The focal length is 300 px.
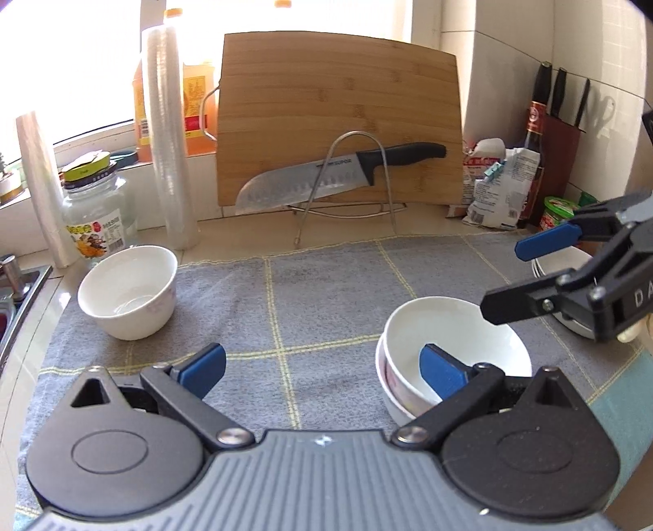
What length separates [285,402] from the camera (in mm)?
222

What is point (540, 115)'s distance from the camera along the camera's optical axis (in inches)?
15.14

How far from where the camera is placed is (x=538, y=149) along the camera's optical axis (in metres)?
0.42

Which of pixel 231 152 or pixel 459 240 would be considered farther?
pixel 459 240

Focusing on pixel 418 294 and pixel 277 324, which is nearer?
pixel 277 324

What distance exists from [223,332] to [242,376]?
5.4cm

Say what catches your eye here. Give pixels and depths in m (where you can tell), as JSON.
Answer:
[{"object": "glass jar", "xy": [95, 213]}, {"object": "knife", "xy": [339, 179], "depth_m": 0.385}, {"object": "grey checked cloth", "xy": [326, 293], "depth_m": 0.327}, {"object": "bamboo cutting board", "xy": [339, 118], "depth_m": 0.369}]

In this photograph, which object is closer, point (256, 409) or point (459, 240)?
point (256, 409)

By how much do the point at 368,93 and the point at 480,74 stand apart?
268mm

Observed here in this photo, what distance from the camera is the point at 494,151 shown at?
469mm

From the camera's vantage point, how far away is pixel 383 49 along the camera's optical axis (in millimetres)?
349

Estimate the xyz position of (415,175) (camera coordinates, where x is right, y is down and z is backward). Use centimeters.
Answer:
(13.0, -13.9, -40.5)

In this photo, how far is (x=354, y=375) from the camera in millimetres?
246

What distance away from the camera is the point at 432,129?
1.285 ft

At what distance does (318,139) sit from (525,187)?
0.37m

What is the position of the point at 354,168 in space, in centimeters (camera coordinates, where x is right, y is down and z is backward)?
(4.0, -13.7, -38.1)

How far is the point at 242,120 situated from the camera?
0.35 meters

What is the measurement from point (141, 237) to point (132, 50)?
1.221 feet
